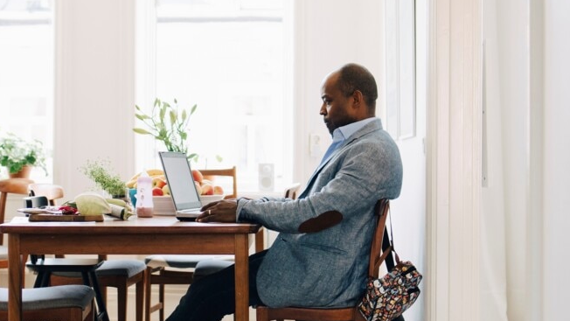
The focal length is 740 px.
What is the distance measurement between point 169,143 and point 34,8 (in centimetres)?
208

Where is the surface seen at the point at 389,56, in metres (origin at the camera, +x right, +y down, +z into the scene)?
(0.55, -0.55, 4.03)

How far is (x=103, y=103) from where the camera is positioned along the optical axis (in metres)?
4.79

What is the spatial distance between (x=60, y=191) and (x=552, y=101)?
322 cm

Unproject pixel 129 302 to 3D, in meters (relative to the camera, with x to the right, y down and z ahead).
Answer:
(-1.00, 0.92, 4.73)

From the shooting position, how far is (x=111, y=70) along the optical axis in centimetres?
480

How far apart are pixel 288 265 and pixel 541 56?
62.3 inches

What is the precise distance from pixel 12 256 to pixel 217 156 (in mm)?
2610

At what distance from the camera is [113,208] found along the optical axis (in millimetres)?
2916

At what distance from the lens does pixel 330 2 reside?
15.8 ft

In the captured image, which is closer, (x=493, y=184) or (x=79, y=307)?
(x=79, y=307)

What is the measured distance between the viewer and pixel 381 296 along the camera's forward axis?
2634 millimetres

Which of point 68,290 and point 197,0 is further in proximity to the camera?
point 197,0

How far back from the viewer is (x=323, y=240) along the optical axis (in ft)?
9.00

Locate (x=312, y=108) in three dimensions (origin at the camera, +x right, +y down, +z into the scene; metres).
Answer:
(0.17, -0.33, 4.79)

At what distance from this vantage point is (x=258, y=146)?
16.8ft

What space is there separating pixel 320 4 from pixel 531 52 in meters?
3.51

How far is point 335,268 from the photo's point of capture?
2.73 m

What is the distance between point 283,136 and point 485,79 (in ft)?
4.51

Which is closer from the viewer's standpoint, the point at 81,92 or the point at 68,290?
the point at 68,290

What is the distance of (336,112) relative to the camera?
9.67ft
